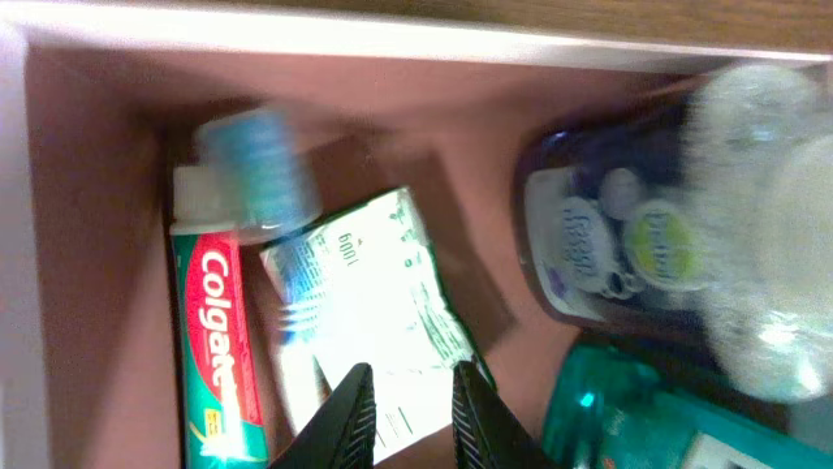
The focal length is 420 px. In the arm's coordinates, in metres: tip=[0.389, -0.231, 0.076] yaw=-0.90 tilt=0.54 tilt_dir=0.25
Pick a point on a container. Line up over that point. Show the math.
Container: at (120, 72)
Spot straight below the gripper: (378, 338)
Gap right in the image: about -0.066 m
Gap up in the image: about 0.071 m
Image right, in the arm's axes = (cos(yaw), sin(yaw)) = (cos(-0.90), sin(-0.90)) = (0.622, -0.783)
Image up, in the arm's axes = (-sin(yaw), cos(yaw)) = (0.783, 0.622)
Move = gap right * image right + gap up * image up = -0.066 * (0.622, -0.783) + 0.071 * (0.783, 0.622) = (0.015, 0.096) m
New position = tip + move = (0.389, -0.231) + (0.015, 0.096) = (0.404, -0.135) m
Length of the move = sqrt(0.015^2 + 0.096^2) = 0.097 m
Already lined up (within 0.02 m)? 0.097 >= 0.02, so no
